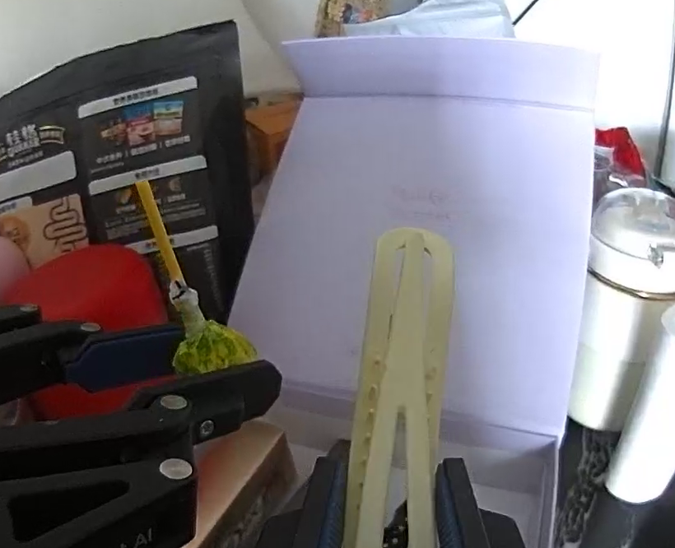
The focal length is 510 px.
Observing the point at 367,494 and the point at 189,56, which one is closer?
the point at 367,494

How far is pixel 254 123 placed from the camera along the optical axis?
52.0 cm

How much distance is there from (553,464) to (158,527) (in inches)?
8.65

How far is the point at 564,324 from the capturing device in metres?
0.267

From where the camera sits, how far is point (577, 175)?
11.62 inches

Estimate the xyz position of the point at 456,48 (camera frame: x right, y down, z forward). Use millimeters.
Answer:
(76, -154, 312)

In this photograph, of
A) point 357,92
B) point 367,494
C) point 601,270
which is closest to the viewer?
point 367,494

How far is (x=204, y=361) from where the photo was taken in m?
0.154

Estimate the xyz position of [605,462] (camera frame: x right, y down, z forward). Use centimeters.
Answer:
(18.2, 12.5, 29.3)

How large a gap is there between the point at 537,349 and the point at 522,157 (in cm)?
12.9

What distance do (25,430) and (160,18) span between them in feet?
1.626

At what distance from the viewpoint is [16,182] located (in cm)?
31.4

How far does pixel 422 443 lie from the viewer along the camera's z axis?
0.354ft

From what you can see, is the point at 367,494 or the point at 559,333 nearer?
the point at 367,494

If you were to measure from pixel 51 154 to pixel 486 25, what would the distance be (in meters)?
0.390

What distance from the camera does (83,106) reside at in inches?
12.01

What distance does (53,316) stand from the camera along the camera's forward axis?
237 mm

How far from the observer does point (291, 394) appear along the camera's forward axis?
12.32 inches

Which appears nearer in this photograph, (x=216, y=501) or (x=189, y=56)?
(x=216, y=501)

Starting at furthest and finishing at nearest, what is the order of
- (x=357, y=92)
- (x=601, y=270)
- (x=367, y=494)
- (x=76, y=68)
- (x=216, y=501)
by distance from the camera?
(x=357, y=92) → (x=76, y=68) → (x=601, y=270) → (x=216, y=501) → (x=367, y=494)

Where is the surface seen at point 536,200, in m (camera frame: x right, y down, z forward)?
(0.123, -0.049, 0.299)

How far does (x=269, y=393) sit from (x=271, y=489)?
15.4 cm
